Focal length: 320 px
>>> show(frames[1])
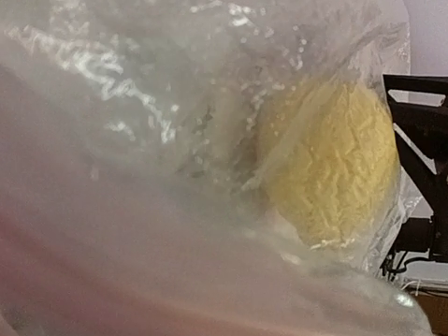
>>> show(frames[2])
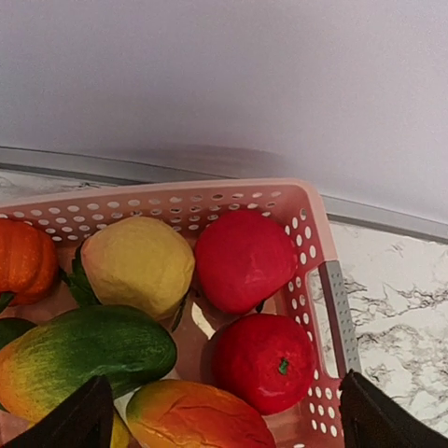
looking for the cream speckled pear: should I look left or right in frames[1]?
right
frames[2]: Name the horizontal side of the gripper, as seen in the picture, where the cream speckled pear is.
left
